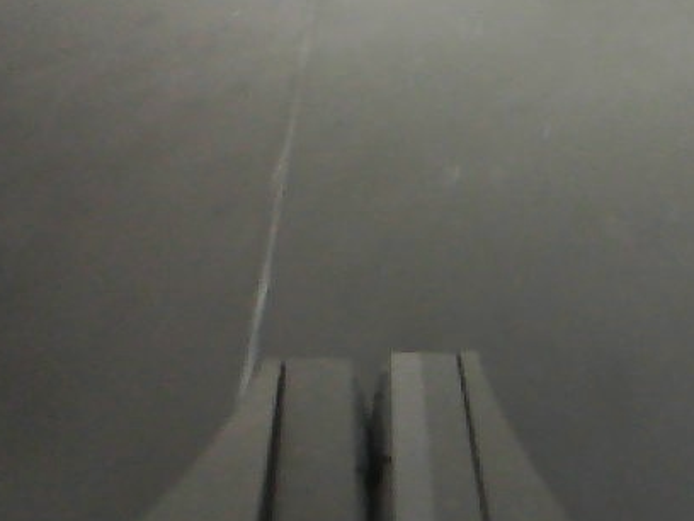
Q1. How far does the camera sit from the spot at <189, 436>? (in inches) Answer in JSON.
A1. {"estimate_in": 11.1}

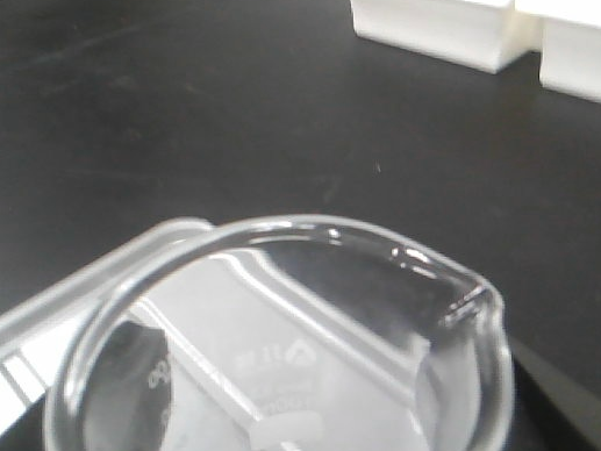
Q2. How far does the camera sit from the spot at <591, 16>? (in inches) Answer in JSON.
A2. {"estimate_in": 11.8}

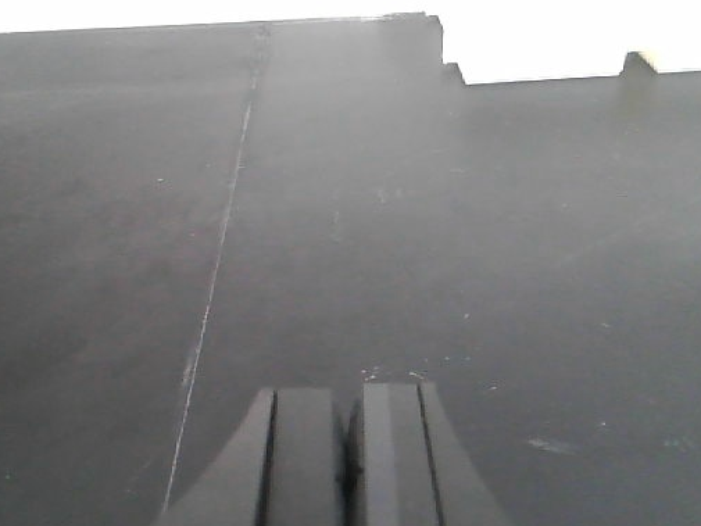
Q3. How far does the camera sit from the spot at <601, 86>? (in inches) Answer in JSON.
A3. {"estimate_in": 21.6}

